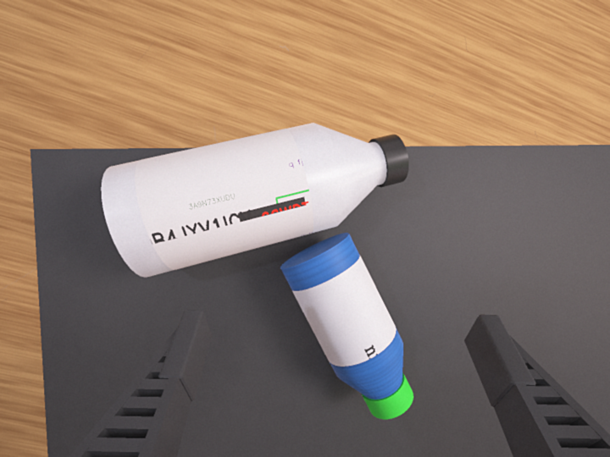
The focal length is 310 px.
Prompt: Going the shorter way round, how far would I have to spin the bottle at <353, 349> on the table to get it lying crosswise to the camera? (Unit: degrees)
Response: 63°

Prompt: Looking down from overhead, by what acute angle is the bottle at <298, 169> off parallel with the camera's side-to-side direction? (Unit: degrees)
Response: 15°

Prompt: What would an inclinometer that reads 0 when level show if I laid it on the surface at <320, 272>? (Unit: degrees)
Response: 13°

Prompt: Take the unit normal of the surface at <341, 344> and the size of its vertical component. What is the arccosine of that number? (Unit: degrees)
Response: 34°

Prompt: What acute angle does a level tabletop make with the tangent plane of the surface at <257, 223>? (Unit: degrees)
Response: 35°

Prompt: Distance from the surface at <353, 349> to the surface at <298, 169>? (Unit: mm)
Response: 104 mm

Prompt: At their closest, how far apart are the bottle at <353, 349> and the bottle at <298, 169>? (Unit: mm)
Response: 8 mm

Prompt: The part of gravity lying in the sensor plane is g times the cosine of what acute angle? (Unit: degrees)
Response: 81°

